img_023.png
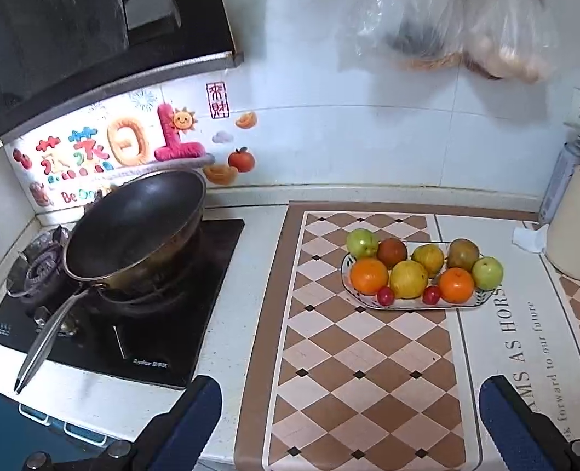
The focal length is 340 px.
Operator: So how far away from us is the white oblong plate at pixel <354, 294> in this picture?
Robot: 52.7 cm
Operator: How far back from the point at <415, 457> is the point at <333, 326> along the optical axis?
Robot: 18.2 cm
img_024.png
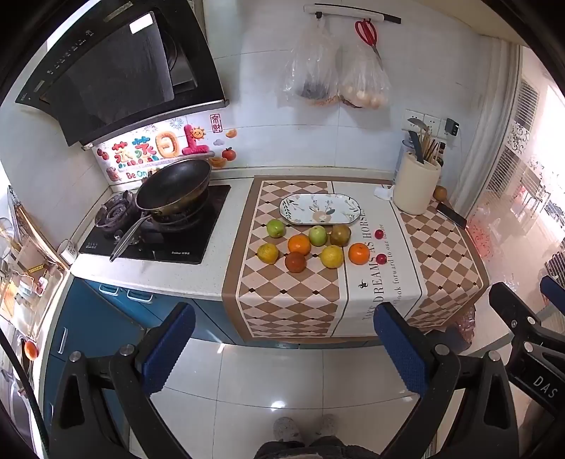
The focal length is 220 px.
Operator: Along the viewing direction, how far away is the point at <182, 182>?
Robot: 78.6 cm
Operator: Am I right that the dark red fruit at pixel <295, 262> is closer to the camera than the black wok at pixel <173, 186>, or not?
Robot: Yes
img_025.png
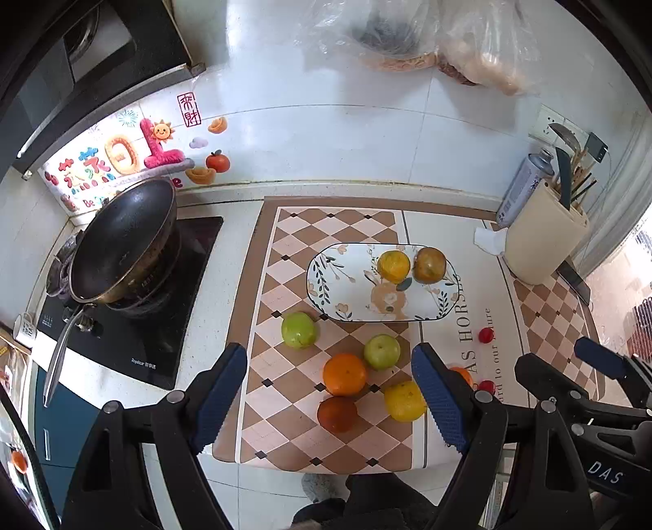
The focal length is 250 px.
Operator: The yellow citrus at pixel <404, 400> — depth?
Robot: 29.5 cm
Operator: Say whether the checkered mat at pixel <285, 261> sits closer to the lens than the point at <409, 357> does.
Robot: No
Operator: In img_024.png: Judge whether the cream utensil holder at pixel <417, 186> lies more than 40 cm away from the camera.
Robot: Yes
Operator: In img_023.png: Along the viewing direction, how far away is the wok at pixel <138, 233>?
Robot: 67.6 cm
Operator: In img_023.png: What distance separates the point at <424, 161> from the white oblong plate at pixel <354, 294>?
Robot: 35.3 cm
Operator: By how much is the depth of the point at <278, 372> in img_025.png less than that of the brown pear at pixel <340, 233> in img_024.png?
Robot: 24.1 cm
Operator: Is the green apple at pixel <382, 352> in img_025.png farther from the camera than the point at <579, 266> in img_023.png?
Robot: No
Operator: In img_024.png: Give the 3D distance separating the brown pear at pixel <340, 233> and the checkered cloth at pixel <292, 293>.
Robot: 22.0 cm
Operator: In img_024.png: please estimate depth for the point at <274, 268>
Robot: 60.5 cm
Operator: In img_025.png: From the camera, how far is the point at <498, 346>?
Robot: 37.9 cm
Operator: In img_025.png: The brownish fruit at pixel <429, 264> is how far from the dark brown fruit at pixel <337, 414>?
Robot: 28.1 cm
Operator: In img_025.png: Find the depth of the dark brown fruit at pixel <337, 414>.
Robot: 29.7 cm
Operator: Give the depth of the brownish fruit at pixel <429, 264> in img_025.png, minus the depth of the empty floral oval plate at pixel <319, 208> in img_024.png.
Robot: -34.9 cm
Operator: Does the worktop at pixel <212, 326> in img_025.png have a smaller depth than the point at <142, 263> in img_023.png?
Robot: Yes
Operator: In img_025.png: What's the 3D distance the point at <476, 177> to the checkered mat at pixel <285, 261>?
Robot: 49.6 cm
